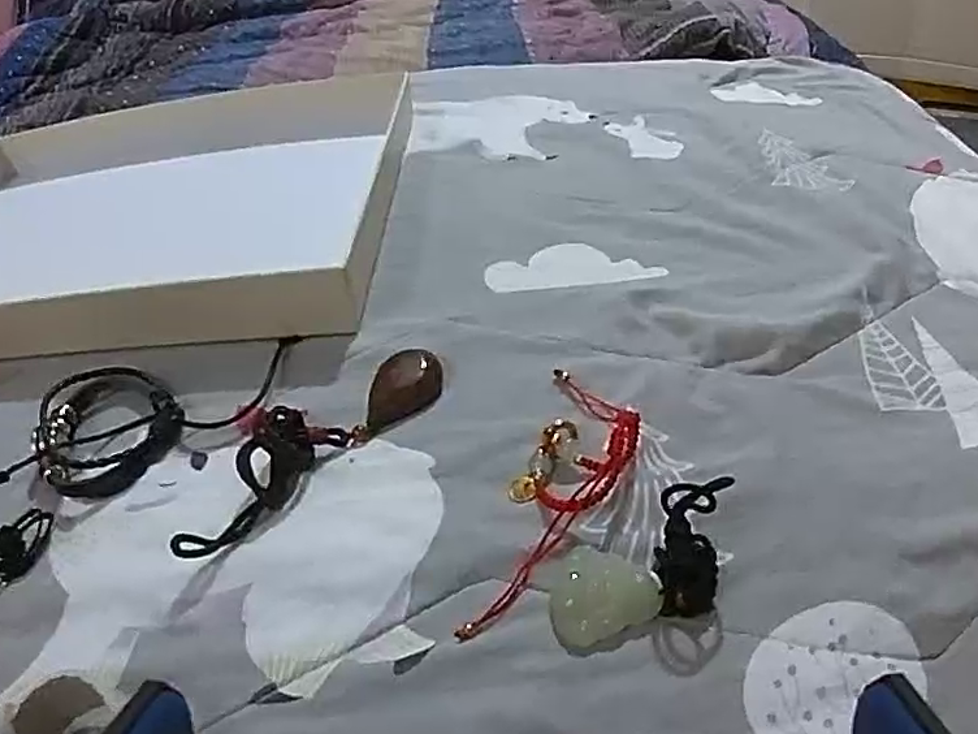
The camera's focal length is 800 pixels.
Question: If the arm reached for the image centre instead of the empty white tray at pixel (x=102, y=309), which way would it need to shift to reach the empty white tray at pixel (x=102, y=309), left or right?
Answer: left

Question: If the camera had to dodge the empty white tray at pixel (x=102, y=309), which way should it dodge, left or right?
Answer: right

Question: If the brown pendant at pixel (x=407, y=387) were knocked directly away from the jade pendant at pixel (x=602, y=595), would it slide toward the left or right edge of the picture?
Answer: left

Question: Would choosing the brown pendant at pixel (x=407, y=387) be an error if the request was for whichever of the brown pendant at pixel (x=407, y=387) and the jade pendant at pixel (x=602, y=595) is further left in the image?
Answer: no

